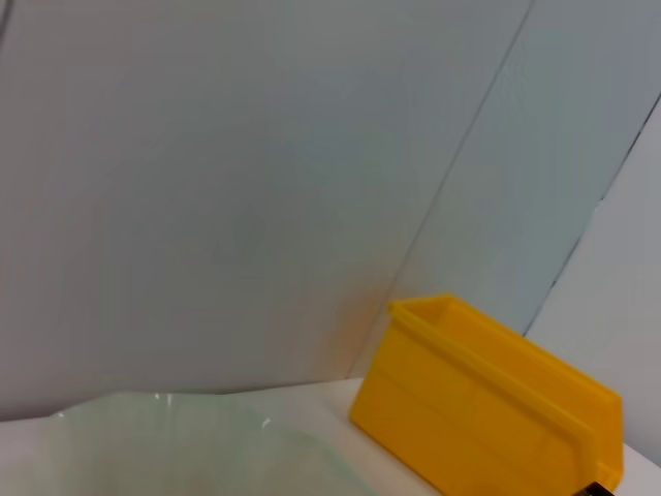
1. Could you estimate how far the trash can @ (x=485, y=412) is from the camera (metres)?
approximately 0.499 m
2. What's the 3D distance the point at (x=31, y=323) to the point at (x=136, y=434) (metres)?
approximately 0.094 m
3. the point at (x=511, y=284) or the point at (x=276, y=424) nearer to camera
the point at (x=276, y=424)
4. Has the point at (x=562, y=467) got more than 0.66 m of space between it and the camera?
no
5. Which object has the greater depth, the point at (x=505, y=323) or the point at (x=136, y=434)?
the point at (x=505, y=323)
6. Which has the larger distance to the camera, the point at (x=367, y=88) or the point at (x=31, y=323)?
the point at (x=367, y=88)
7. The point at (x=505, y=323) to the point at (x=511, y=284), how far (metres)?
approximately 0.077 m
